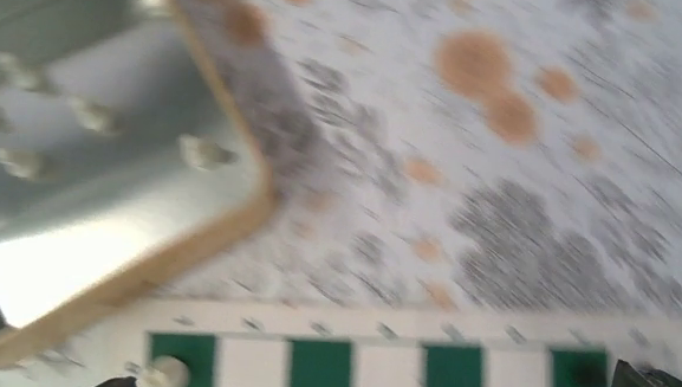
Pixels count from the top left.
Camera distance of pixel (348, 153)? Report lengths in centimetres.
I'd say 30 cm.

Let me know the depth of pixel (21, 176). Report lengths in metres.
Roughly 0.29 m.

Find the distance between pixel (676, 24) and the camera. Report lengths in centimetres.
33 cm, roughly.

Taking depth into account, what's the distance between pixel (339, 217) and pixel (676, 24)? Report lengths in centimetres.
26 cm

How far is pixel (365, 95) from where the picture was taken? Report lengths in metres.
Maybe 0.31 m.

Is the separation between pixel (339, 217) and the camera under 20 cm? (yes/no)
No

